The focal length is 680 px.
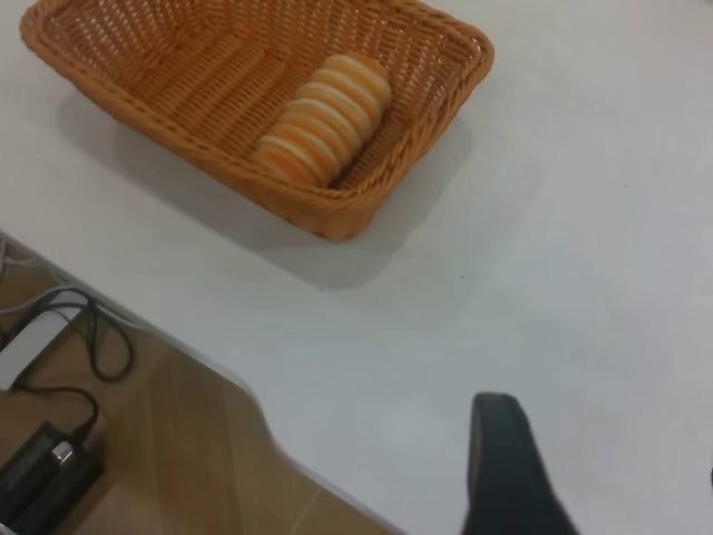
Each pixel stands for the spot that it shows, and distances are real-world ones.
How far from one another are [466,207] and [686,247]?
0.543 feet

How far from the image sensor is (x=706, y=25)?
0.637m

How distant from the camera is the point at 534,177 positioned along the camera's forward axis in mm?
537

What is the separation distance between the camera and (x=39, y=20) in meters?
0.480

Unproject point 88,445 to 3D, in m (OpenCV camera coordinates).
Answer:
(-0.528, 0.348, 1.379)

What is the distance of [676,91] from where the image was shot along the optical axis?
59.1cm

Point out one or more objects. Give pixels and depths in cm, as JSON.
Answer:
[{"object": "basket", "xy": [334, 213], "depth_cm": 40.6}]

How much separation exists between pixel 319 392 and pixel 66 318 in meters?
1.217

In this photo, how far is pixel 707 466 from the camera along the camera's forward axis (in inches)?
16.87

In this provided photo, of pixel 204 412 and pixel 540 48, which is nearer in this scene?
pixel 540 48

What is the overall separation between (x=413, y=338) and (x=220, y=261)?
14.8 centimetres

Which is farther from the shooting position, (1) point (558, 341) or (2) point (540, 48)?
(2) point (540, 48)

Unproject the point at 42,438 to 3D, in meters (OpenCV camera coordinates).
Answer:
(-0.583, 0.314, 1.297)

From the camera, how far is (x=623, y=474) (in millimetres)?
423

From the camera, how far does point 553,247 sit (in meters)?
0.504

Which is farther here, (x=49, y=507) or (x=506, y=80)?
(x=49, y=507)

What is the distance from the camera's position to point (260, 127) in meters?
0.541

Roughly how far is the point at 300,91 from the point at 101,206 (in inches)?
6.67
